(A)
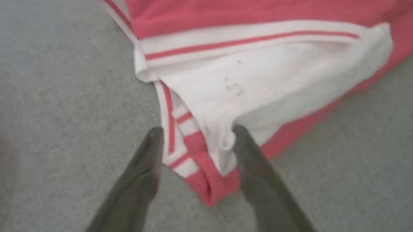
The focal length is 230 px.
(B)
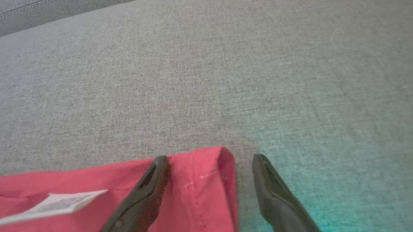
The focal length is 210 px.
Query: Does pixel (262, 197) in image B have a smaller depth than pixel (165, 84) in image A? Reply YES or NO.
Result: YES
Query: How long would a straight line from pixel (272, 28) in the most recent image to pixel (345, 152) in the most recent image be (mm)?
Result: 100 millimeters
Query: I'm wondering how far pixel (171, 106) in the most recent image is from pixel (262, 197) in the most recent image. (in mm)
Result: 72 millimeters
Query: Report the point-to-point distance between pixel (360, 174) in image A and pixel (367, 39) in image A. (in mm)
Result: 86 millimeters
